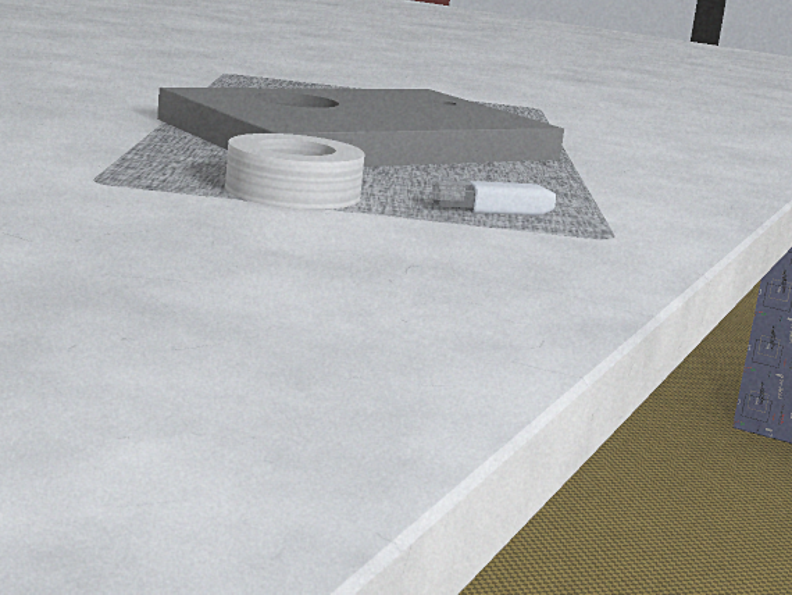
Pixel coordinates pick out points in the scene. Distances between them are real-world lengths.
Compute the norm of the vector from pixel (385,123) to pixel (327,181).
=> about 0.123 m
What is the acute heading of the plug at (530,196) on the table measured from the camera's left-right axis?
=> about 16°
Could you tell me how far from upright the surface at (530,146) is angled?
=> about 0°
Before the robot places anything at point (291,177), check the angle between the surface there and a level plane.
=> about 90°
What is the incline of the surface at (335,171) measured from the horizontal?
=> about 90°
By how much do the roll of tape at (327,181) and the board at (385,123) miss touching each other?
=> about 0.013 m
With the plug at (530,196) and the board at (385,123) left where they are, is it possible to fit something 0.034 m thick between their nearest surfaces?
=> yes
